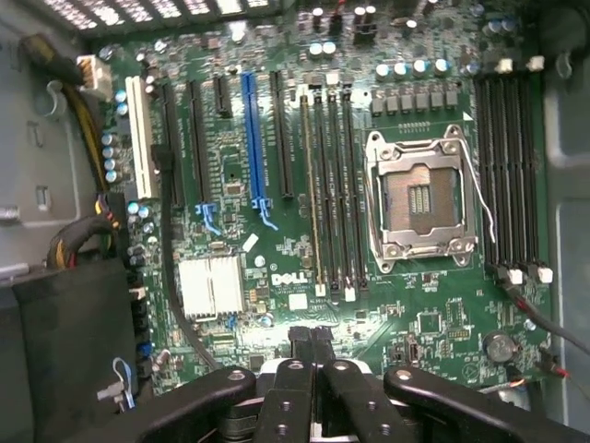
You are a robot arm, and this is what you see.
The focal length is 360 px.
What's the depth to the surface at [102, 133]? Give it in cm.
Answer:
27.3 cm
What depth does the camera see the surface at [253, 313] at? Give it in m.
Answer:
0.277 m
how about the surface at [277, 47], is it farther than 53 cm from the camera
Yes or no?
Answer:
no
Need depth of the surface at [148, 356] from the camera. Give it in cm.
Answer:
28.2 cm
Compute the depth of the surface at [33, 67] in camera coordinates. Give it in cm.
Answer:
22.1 cm
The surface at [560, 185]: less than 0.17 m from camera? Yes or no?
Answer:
no
